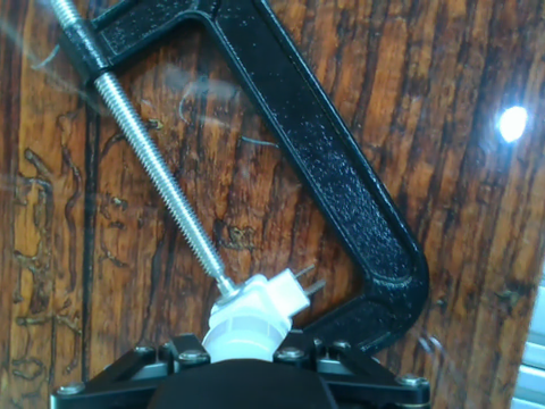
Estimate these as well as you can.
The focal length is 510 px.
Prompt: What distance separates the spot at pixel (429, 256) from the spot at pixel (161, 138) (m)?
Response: ~0.205 meters

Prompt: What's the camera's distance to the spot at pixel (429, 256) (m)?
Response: ~0.358 meters

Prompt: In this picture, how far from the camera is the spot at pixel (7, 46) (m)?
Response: ~0.366 meters

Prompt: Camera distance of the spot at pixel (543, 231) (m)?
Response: ~0.352 meters

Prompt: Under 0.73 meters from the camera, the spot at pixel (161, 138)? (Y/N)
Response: Y

